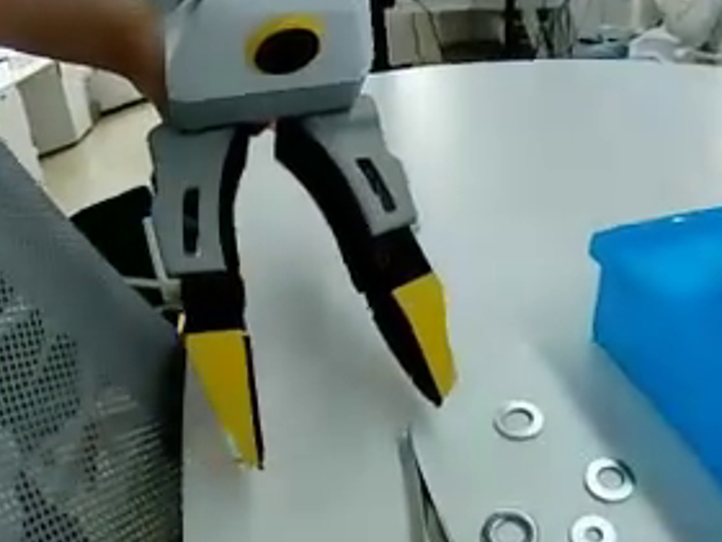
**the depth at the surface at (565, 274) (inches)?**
11.1 inches

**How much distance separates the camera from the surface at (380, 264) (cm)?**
20.4 centimeters

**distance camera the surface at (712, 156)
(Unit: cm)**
41.9 centimeters

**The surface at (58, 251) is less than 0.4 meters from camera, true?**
yes

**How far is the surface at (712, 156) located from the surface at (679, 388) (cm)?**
35.0 centimeters

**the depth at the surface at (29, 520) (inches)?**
6.5 inches

